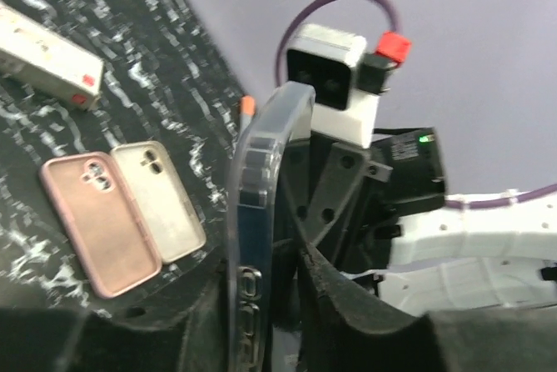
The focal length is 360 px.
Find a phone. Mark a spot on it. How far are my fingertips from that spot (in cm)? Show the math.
Where the fingertips would meet: at (266, 246), depth ~ 14.9 cm
Phone: at (91, 196), depth ~ 38.0 cm
Ahead = object depth - fingertip depth = 38.0 - 14.9 = 23.1 cm
Right of the fingertips ~ -19.0 cm
Down from the fingertips ~ -2.5 cm
Distance = sqrt(ahead**2 + right**2 + down**2) = sqrt(23.1**2 + (-19.0)**2 + (-2.5)**2) = 30.0 cm
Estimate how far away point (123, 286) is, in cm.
37.2
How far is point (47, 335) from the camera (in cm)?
3.7
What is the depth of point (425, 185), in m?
0.277
